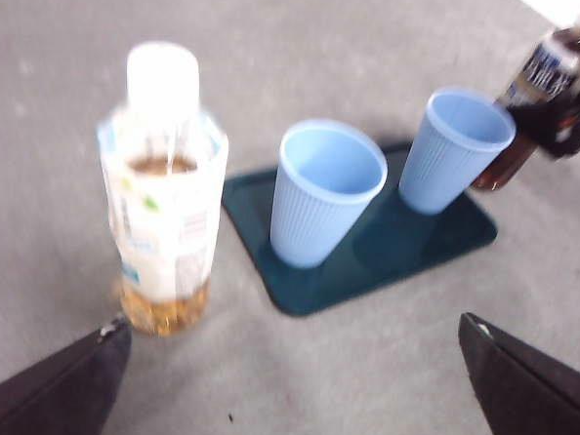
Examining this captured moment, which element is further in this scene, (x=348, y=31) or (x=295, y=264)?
(x=348, y=31)

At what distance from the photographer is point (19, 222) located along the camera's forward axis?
36.8 centimetres

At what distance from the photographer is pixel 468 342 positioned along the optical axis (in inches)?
4.48

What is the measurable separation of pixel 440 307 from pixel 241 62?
384 millimetres

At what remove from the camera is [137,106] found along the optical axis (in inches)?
7.83

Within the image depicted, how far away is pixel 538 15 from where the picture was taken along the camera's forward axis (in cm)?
89.3

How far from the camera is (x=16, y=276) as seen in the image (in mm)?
339

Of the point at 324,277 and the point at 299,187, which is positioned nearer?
the point at 299,187

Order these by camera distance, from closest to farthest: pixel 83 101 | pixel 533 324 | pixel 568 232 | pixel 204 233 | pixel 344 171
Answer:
pixel 204 233, pixel 344 171, pixel 533 324, pixel 83 101, pixel 568 232

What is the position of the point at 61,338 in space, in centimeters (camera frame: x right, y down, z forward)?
(-16.2, 8.6, 31.8)

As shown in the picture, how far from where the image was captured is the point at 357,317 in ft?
1.240

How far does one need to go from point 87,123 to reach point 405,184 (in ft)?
1.082

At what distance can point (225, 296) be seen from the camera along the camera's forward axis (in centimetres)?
36.5

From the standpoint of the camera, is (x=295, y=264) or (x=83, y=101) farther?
(x=83, y=101)

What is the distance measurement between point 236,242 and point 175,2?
1.348 feet

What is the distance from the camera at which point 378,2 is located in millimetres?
768

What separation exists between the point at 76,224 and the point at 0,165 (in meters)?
0.095

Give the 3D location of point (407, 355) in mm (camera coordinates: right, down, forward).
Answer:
(97, 115, 366)

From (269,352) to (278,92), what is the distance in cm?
33.4

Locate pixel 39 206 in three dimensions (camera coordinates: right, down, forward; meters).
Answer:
(-0.212, -0.009, 0.381)

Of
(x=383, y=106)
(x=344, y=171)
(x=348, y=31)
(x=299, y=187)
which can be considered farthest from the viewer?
(x=348, y=31)

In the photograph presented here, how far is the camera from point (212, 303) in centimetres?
35.9

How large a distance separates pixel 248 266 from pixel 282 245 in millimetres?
37
